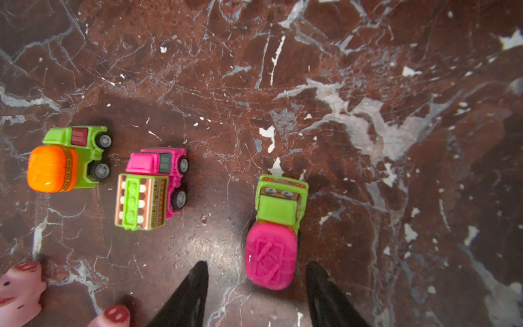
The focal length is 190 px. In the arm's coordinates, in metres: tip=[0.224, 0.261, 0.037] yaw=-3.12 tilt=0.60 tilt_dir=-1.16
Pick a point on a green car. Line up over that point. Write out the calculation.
Green car: pixel (276, 226)
Spot straight below the gripper: (252, 270)
Gap right in the picture ≈ 0.012 m
Gap up in the picture ≈ 0.022 m
Picture right, in the arm's axes = (cos(yaw), sin(yaw)) = (cos(-3.12), sin(-3.12)) = (-1.000, -0.022)
Picture up, in the arm's axes = (-sin(yaw), cos(yaw)) = (0.022, -1.000)
Move = gap right * picture right + gap up * picture up = 0.012 * (-1.000, -0.022) + 0.022 * (0.022, -1.000) = (-0.012, -0.022) m
Goal = tip + move = (0.224, 0.261) + (-0.012, -0.022) = (0.212, 0.239) m
Distance to move = sqrt((-0.012)^2 + (-0.022)^2) = 0.025 m
Lined up already (within 0.02 m)? 0.025 >= 0.02, so no
